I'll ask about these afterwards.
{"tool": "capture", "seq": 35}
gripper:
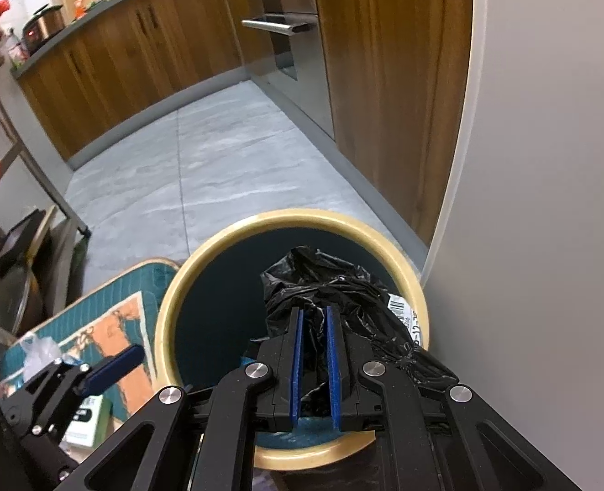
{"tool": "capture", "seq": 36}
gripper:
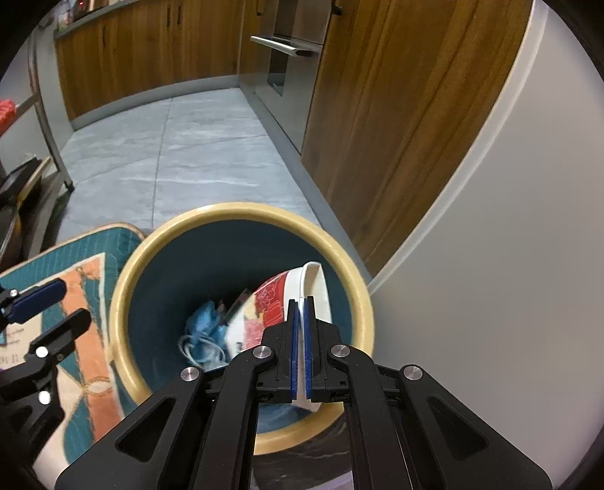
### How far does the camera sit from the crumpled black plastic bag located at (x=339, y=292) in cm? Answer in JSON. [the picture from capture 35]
{"result_cm": 14.9}

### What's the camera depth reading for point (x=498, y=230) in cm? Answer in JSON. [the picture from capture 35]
{"result_cm": 13.7}

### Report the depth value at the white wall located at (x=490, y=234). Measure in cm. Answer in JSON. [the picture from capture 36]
{"result_cm": 10.8}

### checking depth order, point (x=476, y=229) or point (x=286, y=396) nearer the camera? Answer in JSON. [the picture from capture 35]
{"result": "point (x=286, y=396)"}

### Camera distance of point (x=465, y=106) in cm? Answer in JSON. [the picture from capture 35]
{"result_cm": 12.5}

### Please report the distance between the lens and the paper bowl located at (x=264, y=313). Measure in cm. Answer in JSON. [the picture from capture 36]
{"result_cm": 15.2}

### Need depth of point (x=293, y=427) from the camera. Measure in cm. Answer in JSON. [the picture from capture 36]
{"result_cm": 14.7}

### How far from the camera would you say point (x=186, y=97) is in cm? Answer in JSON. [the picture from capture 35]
{"result_cm": 130.6}

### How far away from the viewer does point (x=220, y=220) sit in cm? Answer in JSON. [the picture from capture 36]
{"result_cm": 26.0}

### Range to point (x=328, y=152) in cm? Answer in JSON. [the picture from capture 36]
{"result_cm": 46.9}

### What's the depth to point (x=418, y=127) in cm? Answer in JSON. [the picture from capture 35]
{"result_cm": 32.5}

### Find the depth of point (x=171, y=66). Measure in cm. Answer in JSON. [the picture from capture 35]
{"result_cm": 114.5}

